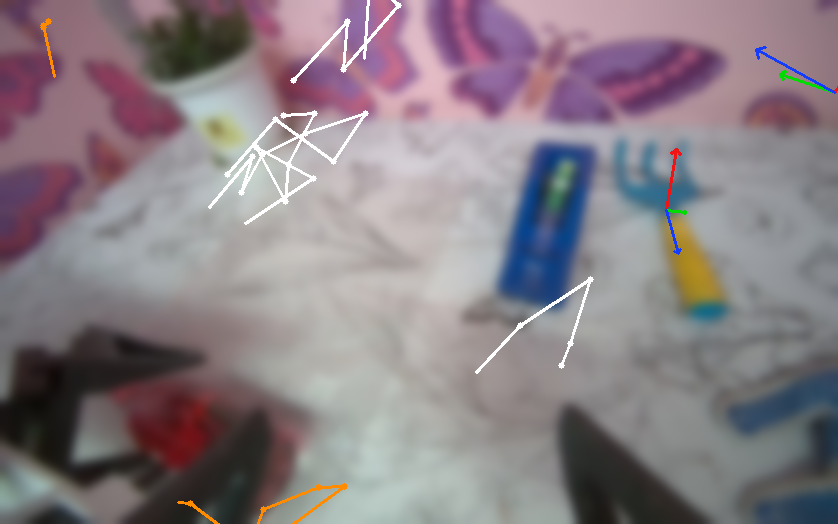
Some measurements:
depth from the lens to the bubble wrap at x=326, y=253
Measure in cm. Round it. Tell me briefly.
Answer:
Roughly 37 centimetres.
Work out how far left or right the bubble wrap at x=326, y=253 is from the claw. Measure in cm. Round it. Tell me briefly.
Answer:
Should be 11 centimetres left.
